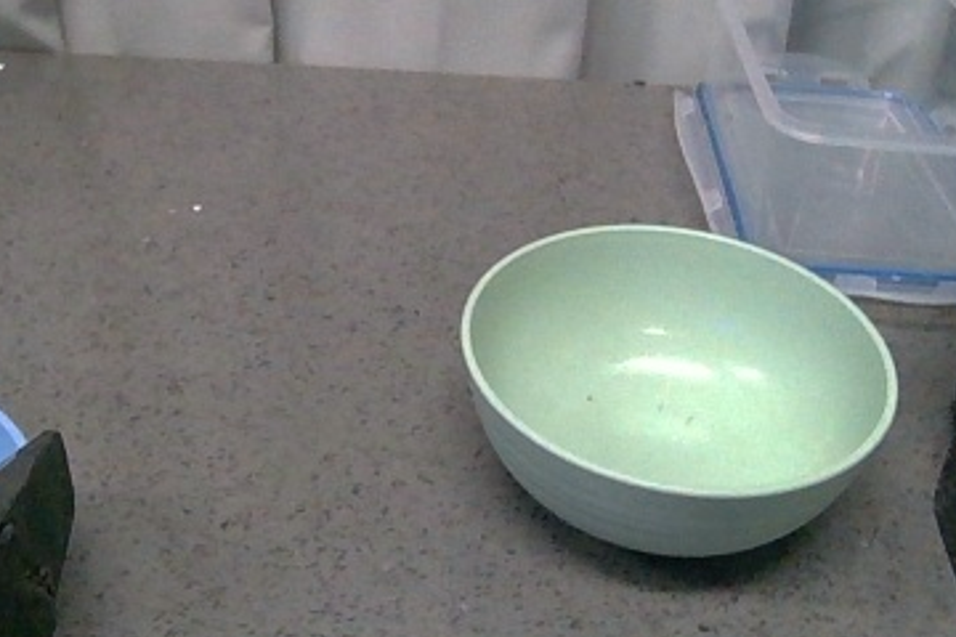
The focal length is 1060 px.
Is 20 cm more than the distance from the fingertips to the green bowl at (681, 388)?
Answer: No.
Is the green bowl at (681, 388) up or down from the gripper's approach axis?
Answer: Down.
